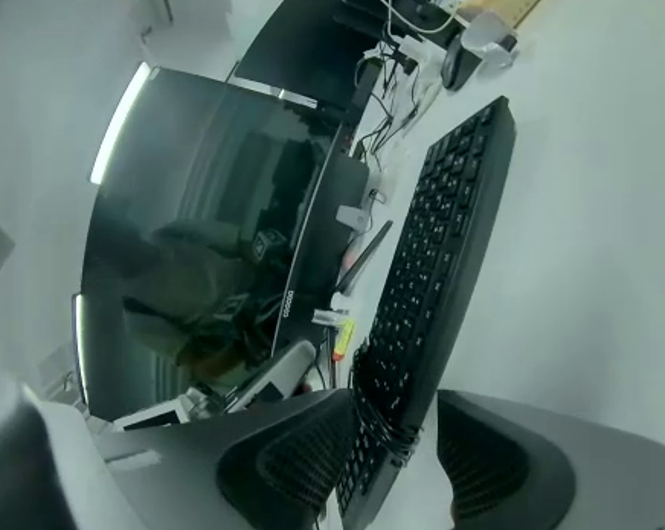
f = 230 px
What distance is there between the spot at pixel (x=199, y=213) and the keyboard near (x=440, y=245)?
13.4 inches.
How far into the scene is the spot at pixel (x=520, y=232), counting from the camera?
4.4 inches.
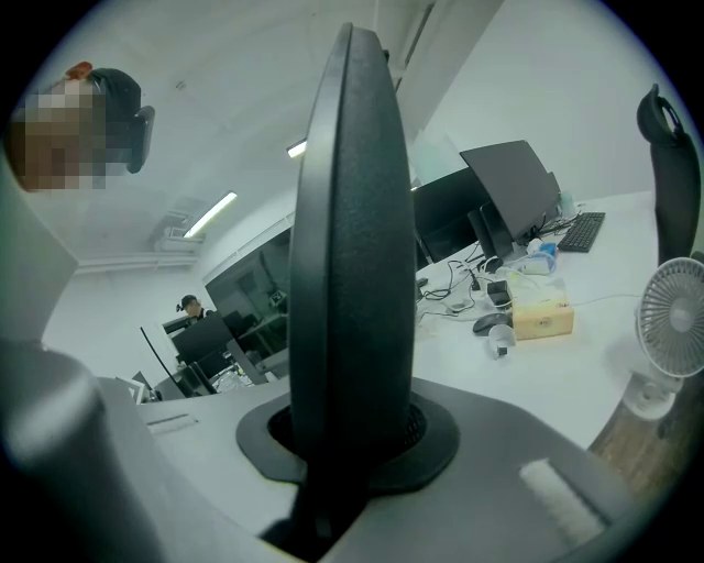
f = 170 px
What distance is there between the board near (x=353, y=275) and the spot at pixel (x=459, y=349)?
16.2 inches.
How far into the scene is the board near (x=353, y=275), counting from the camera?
2.0 inches.
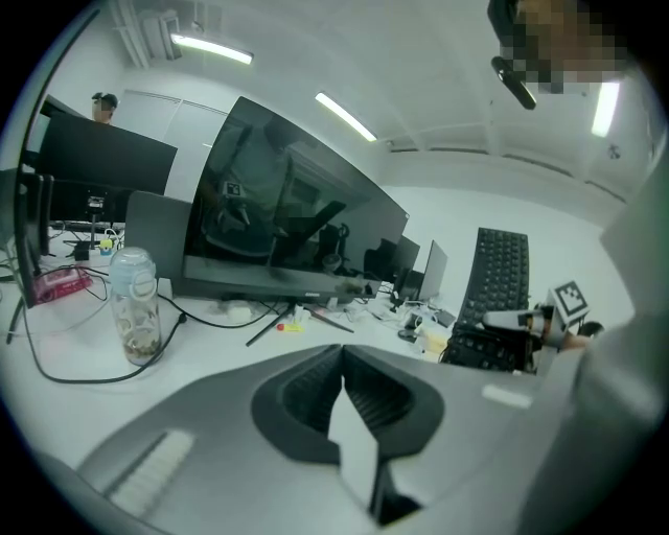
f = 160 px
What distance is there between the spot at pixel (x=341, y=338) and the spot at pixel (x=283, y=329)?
6.9 inches.
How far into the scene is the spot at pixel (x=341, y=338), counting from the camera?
18.0 inches.
